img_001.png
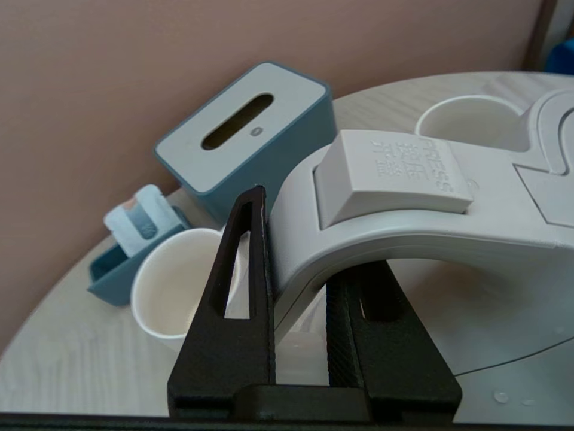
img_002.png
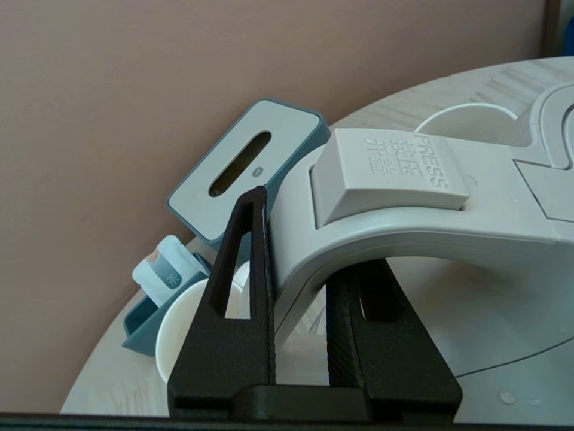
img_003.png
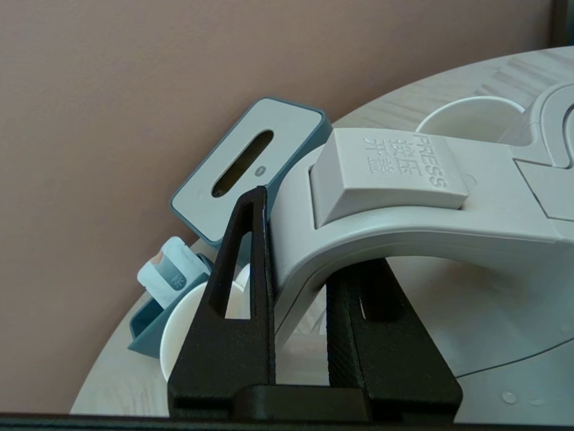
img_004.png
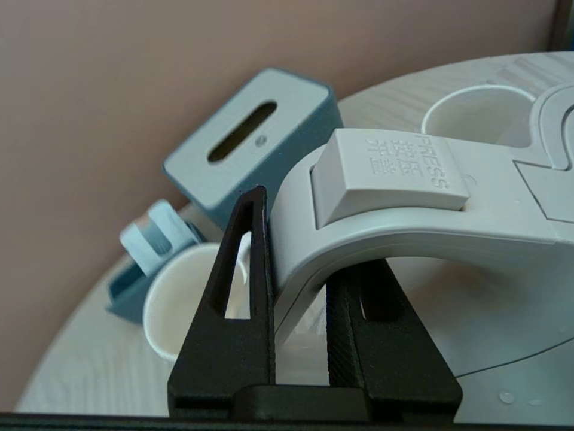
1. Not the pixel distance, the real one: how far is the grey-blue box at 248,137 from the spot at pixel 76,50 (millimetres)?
177 millimeters
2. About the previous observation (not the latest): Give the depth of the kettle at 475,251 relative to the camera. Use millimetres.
93 millimeters
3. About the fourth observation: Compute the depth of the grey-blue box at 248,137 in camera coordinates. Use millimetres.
396 millimeters
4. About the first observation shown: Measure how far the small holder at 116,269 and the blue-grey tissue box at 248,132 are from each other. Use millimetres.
192 millimeters
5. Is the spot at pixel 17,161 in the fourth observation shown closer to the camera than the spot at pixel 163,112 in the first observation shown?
yep
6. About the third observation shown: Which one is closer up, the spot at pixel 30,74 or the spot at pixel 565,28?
the spot at pixel 30,74
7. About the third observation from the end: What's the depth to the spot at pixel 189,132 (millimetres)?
445 millimeters
